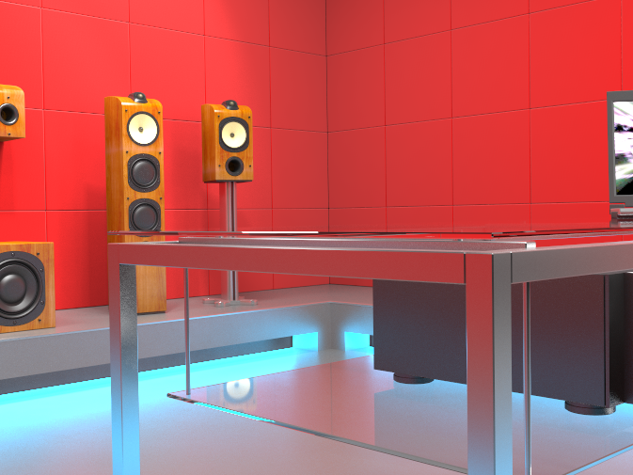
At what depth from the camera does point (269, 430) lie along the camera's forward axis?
2.75 meters

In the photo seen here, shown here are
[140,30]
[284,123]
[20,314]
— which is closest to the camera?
[20,314]

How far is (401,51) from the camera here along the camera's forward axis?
5040mm

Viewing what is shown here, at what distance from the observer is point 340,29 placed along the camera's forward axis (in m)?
5.38

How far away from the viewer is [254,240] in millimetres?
950

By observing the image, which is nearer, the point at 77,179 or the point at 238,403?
the point at 238,403

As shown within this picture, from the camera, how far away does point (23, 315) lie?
3379 mm

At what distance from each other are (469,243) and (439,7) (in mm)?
4335

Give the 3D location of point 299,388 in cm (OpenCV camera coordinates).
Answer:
(-2, 20, 108)

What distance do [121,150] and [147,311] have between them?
0.76 m

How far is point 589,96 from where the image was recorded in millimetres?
4195

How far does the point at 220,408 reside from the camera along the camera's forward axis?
3.23 feet

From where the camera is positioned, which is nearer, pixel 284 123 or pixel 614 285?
pixel 614 285

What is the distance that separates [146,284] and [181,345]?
37cm

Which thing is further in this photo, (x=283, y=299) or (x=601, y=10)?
(x=283, y=299)

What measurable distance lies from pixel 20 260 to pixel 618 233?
239 centimetres

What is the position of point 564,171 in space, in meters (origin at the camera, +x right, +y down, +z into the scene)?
(1.27, -0.34, 4.30)

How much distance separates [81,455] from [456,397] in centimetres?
175

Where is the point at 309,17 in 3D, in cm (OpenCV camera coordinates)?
(-4, -142, 538)

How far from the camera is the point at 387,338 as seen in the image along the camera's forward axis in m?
1.11

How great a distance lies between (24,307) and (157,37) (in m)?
1.84

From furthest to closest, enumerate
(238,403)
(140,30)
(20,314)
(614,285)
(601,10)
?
(140,30)
(601,10)
(20,314)
(238,403)
(614,285)

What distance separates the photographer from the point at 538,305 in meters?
0.95
